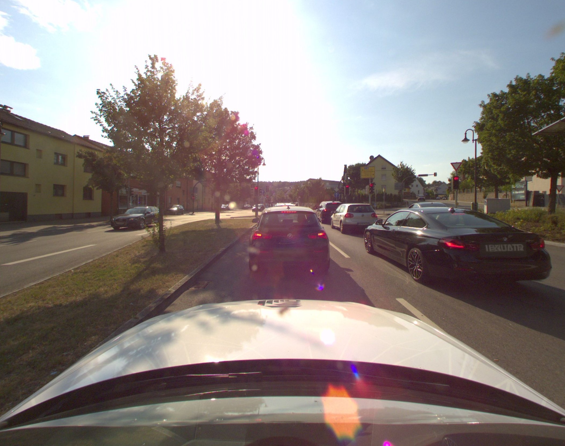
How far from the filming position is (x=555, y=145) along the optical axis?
12820mm

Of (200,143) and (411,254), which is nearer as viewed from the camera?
(411,254)

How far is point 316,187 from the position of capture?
61.2 meters

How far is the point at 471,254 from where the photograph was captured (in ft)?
13.8

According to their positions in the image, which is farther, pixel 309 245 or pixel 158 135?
pixel 158 135

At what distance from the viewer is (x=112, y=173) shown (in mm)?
21017

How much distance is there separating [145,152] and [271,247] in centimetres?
423

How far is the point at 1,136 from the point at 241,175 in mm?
16247

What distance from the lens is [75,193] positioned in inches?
946

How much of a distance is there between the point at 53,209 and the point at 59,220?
0.99 m

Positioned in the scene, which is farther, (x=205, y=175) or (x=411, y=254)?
(x=205, y=175)

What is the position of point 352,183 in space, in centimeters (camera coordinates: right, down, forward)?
(1416, -817, 5315)

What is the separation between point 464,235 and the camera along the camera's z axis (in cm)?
429

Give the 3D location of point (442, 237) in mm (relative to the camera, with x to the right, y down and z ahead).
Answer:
(2704, 227, 4537)

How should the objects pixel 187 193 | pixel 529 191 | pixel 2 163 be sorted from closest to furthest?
pixel 2 163 → pixel 529 191 → pixel 187 193

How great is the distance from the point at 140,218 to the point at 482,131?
20.1 m

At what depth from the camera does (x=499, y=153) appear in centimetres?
1348

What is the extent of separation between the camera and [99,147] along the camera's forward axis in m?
31.0

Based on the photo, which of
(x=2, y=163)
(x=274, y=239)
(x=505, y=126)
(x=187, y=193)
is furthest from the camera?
(x=187, y=193)

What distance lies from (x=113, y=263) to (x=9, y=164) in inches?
800

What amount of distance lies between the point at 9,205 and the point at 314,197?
56.9 m

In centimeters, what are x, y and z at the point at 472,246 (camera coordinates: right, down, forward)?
(301, 35, 427)

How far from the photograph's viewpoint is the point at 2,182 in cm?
1742
